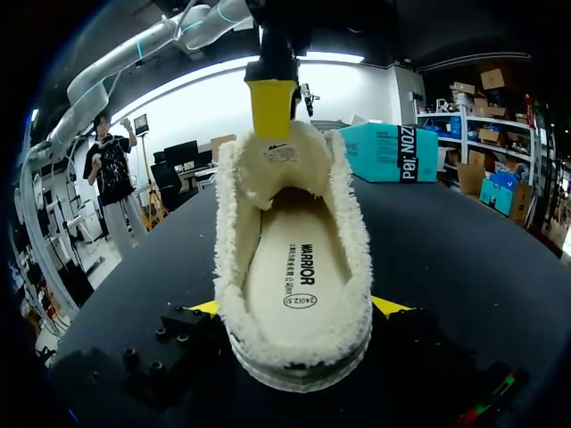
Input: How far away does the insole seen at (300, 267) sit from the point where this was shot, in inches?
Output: 4.5
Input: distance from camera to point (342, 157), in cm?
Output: 10.7
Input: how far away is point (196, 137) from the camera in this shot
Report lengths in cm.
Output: 280.6
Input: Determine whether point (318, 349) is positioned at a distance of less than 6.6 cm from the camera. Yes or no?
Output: Yes.
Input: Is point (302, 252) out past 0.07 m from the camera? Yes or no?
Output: Yes.
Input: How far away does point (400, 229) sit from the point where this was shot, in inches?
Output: 7.9
